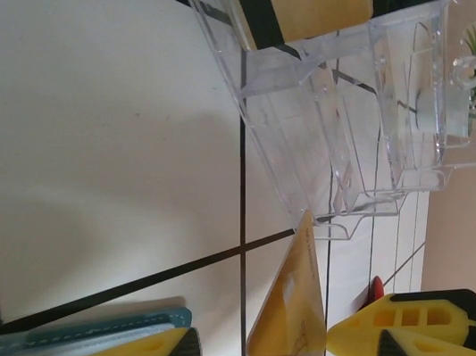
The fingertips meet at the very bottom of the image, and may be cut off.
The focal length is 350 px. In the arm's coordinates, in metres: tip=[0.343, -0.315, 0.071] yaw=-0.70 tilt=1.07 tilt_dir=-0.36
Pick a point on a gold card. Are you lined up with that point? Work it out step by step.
Gold card: at (287, 339)
Where the gripper would land if lowered vertically: (269, 338)
Offset right in the image ~ 0.011 m
Offset up in the image ~ -0.005 m
Image right, in the arm's axes = (cos(yaw), sin(yaw)) = (cos(-0.70), sin(-0.70)) = (0.765, -0.644)
Image up, in the arm's axes = (-sin(yaw), cos(yaw)) = (0.644, 0.765)
Move = offset right * image right + offset up * image up = 0.011 * (0.765, -0.644) + (-0.005) * (0.644, 0.765) = (0.005, -0.011) m
Target = tip + move = (0.343, -0.315) + (0.005, -0.011) = (0.348, -0.326) m
Length of the move = sqrt(0.005**2 + (-0.011)**2) = 0.012 m
Lined up (within 0.02 m)? 0.012 < 0.02, so yes
